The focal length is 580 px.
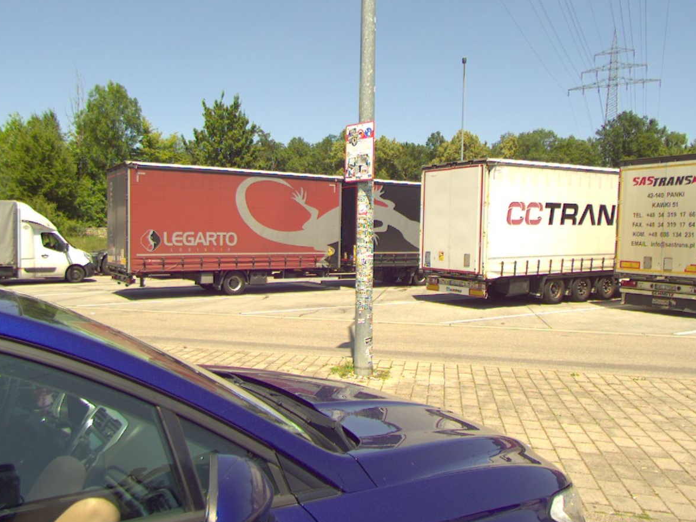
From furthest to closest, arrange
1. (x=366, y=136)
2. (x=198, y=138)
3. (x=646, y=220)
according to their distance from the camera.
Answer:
(x=198, y=138) → (x=646, y=220) → (x=366, y=136)

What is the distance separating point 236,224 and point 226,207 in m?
0.65

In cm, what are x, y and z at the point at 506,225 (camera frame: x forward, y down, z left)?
(1686, -96, -438)

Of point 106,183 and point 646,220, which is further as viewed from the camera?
point 106,183

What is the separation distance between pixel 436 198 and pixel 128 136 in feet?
96.2

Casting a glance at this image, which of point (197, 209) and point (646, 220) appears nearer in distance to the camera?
point (646, 220)

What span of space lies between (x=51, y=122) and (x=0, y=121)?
12.1 feet

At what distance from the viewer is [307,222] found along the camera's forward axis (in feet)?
67.1

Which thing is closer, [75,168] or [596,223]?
[596,223]

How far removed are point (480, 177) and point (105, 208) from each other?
1191cm

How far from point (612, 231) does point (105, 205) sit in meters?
15.4

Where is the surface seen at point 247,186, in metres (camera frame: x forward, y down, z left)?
(19.00, -2.38, 3.35)

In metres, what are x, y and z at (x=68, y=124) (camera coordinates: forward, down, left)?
(43.71, -10.33, 22.06)

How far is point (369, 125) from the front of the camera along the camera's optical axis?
255 inches

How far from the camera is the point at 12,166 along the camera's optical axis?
3656 centimetres

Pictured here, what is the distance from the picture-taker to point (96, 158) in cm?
3958

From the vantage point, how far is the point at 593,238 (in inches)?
759

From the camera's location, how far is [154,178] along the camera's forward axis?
1710 centimetres

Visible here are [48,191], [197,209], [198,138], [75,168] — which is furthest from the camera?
[198,138]

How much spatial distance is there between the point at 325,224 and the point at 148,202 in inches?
257

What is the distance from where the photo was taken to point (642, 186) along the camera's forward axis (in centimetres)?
1659

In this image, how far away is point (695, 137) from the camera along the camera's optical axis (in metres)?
41.8

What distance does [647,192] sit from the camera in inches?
648
